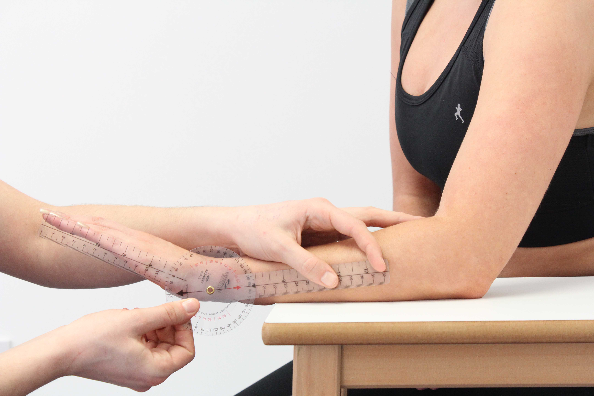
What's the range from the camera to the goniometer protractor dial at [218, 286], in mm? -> 586
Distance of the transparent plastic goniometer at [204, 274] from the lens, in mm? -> 592
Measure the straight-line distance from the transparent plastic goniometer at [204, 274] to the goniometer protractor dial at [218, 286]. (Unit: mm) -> 19
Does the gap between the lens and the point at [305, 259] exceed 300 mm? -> yes
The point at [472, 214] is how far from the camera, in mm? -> 535
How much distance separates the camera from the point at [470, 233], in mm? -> 534
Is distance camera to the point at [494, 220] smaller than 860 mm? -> yes
